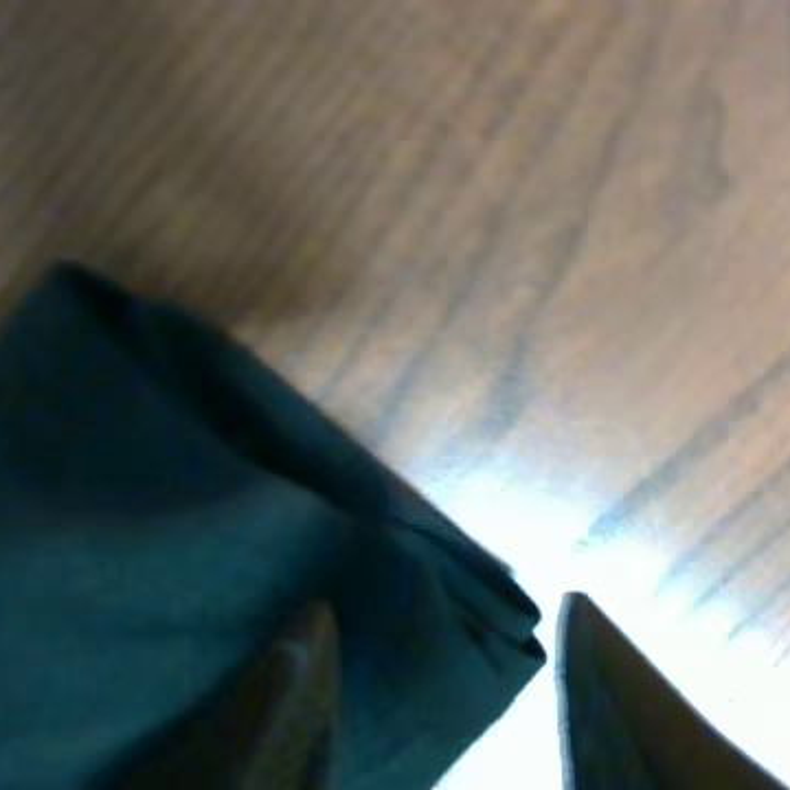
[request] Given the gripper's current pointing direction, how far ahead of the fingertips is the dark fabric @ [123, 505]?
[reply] 5.4cm
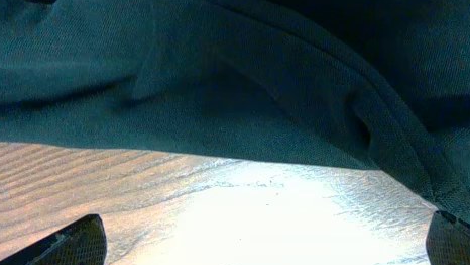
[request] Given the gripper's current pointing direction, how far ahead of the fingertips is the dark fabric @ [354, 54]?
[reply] 7.8cm
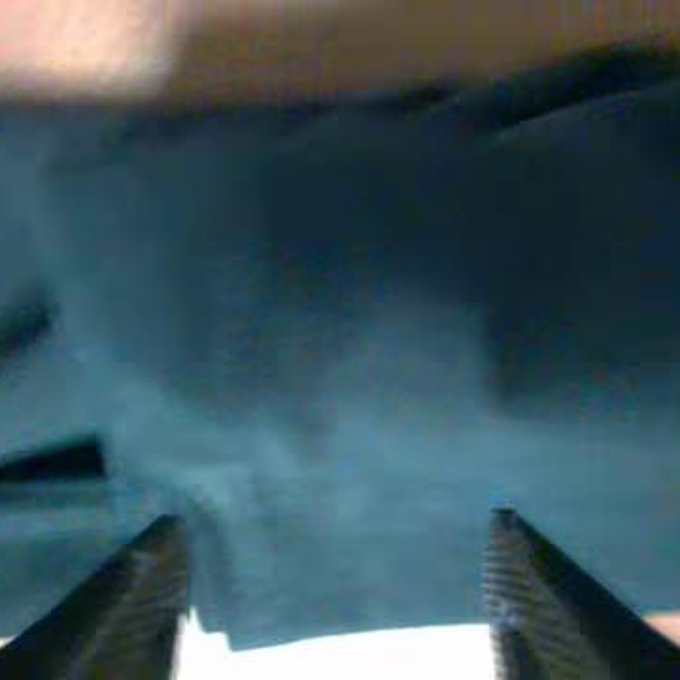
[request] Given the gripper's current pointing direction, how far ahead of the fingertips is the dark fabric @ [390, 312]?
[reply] 5.6cm
